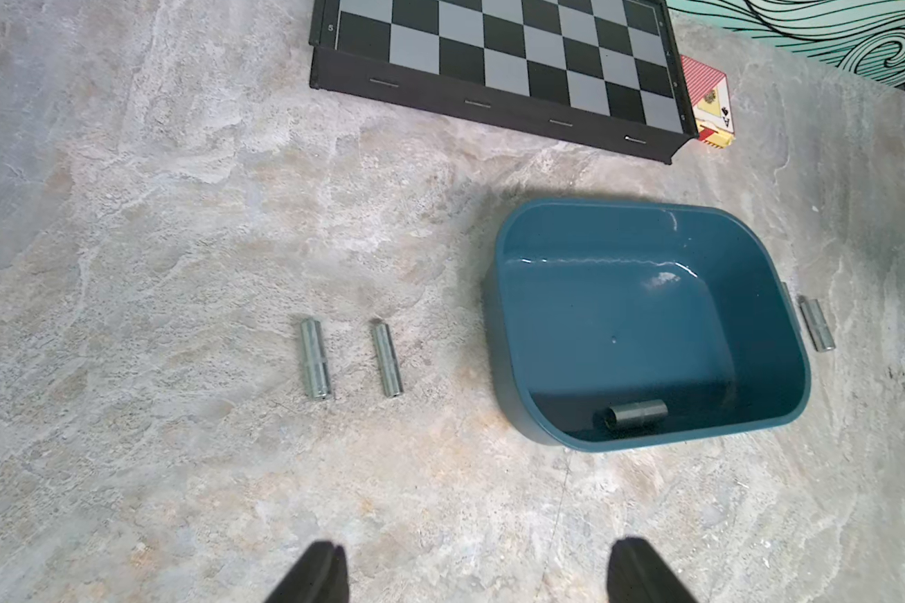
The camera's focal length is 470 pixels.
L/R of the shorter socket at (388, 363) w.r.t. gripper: left
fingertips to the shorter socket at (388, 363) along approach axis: 19.3 cm
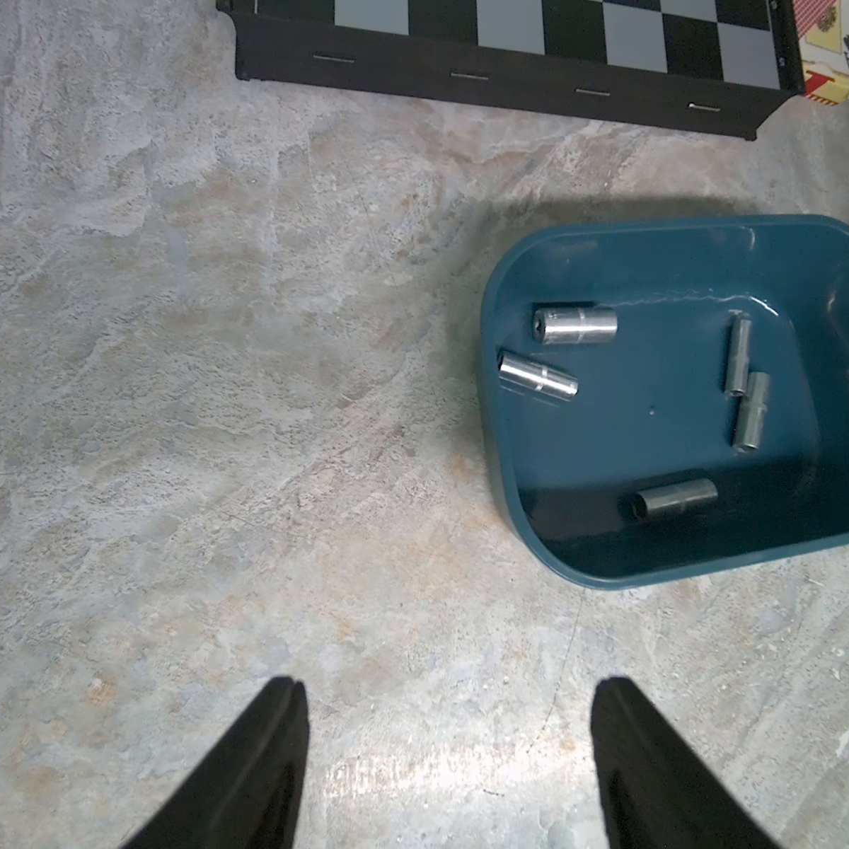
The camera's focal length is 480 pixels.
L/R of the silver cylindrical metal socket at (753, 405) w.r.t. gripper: right
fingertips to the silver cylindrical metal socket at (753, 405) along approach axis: 21.3 cm
